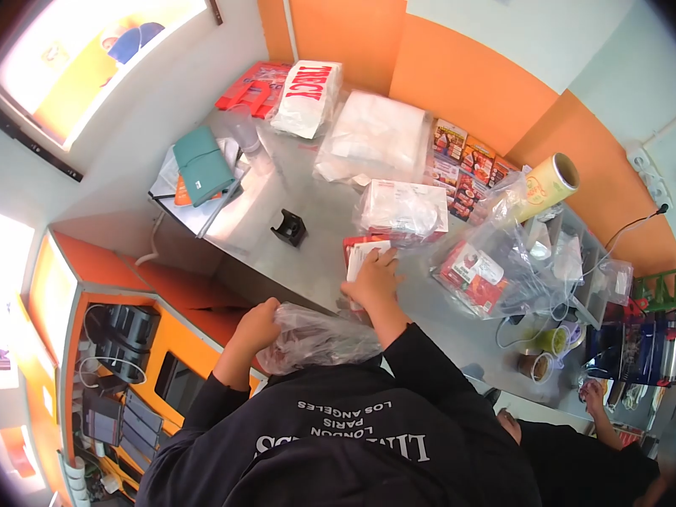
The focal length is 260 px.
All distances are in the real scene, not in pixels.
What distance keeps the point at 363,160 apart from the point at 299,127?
20.1 centimetres

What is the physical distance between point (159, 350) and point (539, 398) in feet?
3.871

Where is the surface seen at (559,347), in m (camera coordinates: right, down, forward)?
(0.642, 0.270, 0.504)

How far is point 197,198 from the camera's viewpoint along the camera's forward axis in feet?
2.086

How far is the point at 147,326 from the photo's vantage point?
56.7cm

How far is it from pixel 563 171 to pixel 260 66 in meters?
1.046

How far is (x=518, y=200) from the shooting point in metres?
0.357

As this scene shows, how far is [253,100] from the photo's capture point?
29.26 inches

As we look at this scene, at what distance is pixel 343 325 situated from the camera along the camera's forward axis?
55.3 cm

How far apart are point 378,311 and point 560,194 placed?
0.479m

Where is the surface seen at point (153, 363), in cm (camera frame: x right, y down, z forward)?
(-54.2, 31.9, 56.8)

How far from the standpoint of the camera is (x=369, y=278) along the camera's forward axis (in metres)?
0.523

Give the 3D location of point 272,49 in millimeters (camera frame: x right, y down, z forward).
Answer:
(-272, -851, 808)

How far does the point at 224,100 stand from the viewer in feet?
2.406

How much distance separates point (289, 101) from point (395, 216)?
43.0 centimetres

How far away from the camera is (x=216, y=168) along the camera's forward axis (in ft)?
2.143

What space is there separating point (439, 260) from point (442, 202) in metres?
0.157

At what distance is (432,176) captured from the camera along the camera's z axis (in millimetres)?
680
